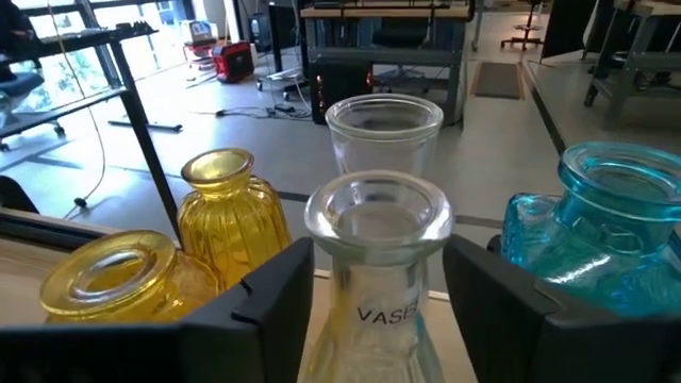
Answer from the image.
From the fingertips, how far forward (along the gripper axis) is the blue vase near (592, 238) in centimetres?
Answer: 1.7 cm
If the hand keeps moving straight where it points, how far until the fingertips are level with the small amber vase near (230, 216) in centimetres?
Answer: 6.2 cm
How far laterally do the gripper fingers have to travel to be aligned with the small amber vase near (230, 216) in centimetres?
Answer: 6.9 cm to the left
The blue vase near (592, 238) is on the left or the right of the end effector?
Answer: Right
